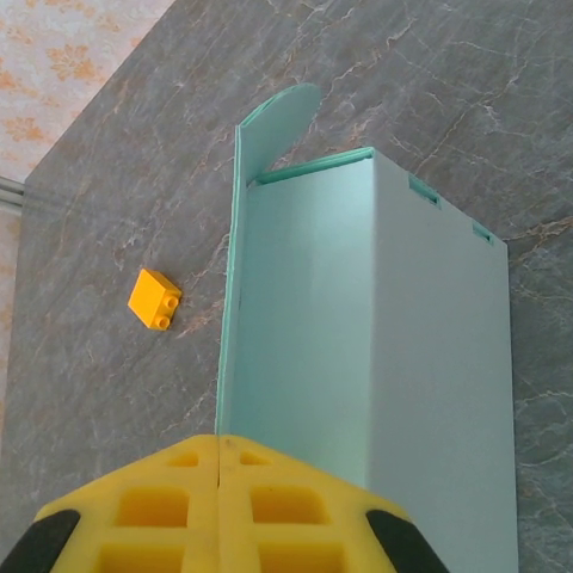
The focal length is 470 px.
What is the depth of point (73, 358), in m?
0.447
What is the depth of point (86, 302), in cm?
44.9
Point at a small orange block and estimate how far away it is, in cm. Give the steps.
Position in the image: (154, 299)
Edges: (144, 323), (164, 276)
Size in pixels = sqrt((164 - 144)^2 + (323 - 276)^2) = 51 px
Physical size: about 3.7 cm
Depth = focal length * physical size / size in pixels = 470 * 3.7 / 51 = 34.1 cm
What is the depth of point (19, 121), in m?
0.589
